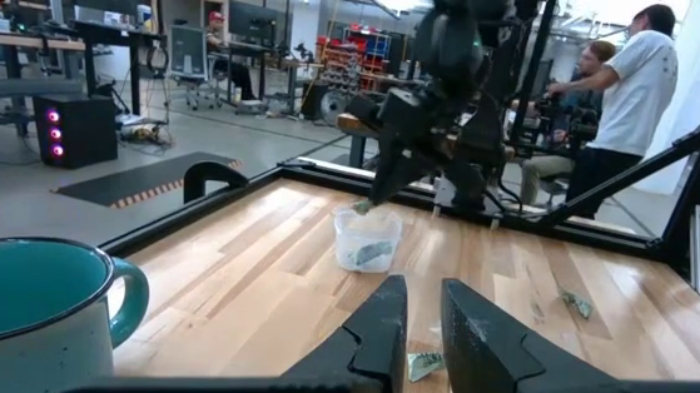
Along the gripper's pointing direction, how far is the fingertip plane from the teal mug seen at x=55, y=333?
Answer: ~8.2 centimeters
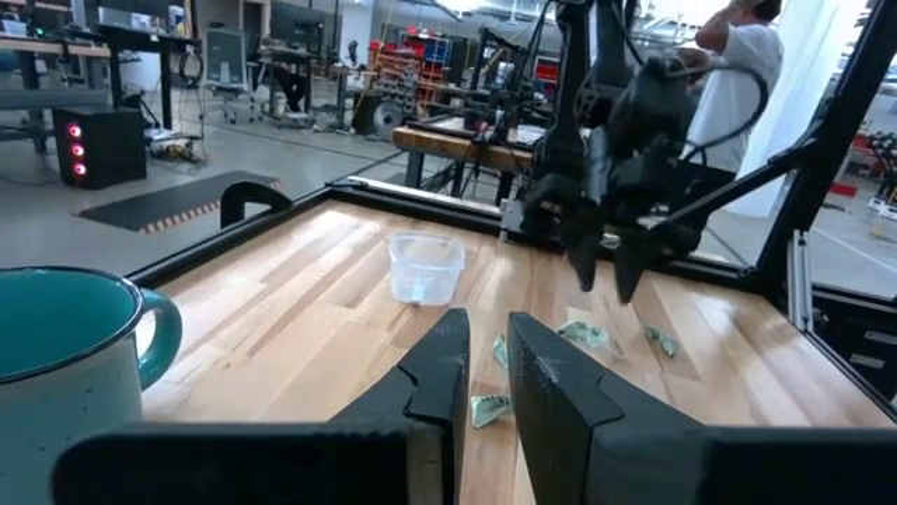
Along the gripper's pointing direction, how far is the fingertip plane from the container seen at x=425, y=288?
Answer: ~35.7 centimeters
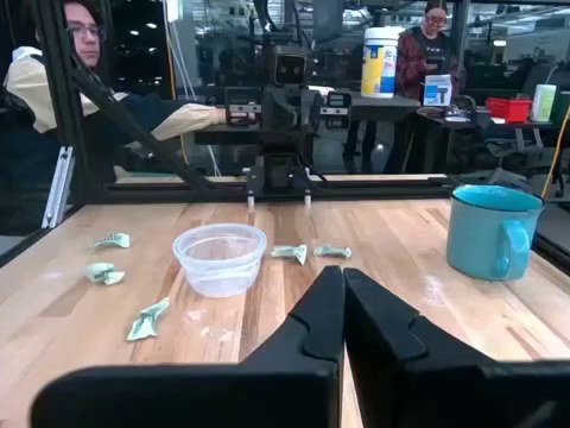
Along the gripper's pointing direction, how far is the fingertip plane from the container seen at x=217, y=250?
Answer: ~35.7 centimeters
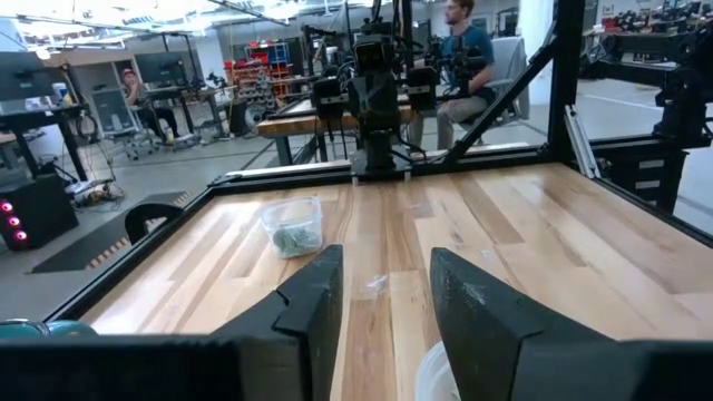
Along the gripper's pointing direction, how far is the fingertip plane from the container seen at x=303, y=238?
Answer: ~34.8 centimeters
